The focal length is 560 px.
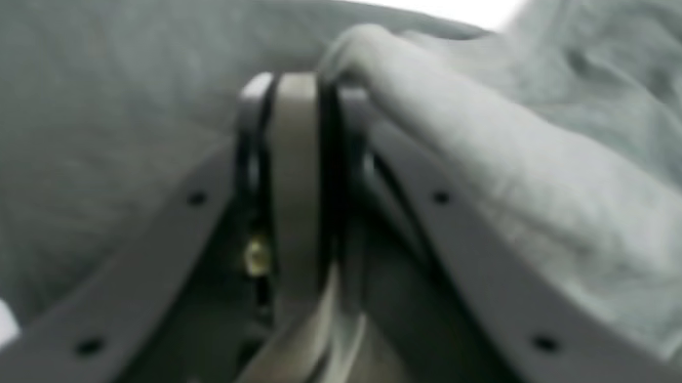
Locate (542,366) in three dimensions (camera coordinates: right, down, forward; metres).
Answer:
(0.019, 0.017, 0.057)

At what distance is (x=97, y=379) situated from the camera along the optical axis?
0.178 feet

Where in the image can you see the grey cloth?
(537, 172)

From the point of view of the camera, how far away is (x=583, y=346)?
0.195 feet

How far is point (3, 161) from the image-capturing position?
23.0 centimetres

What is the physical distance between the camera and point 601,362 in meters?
0.057

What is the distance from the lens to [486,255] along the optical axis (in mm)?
73

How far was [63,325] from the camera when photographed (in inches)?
2.43

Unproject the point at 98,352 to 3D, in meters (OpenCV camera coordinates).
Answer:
(-0.025, 0.016, 0.058)

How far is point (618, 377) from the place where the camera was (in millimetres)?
56

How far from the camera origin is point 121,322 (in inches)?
2.44
